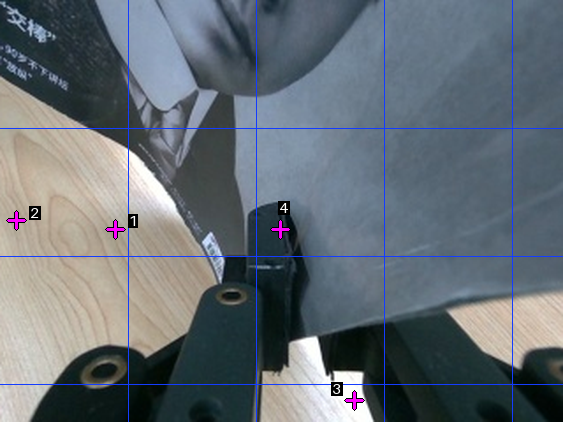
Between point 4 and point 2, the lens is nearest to point 4.
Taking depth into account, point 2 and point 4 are 178 mm apart.
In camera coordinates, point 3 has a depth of 166 mm.
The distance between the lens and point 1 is 196 mm.
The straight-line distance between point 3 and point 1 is 142 mm.
